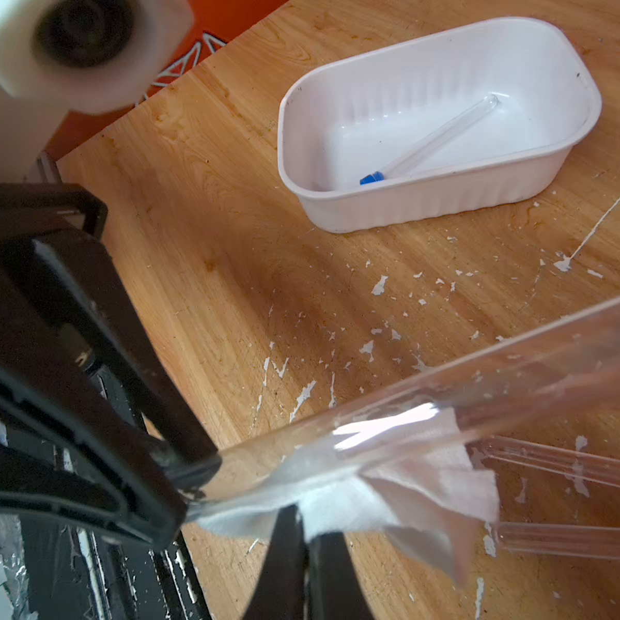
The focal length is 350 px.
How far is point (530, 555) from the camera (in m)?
0.202
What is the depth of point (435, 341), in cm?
27.0
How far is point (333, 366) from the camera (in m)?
0.282
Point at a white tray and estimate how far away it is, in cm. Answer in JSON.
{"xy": [439, 206], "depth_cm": 29.9}
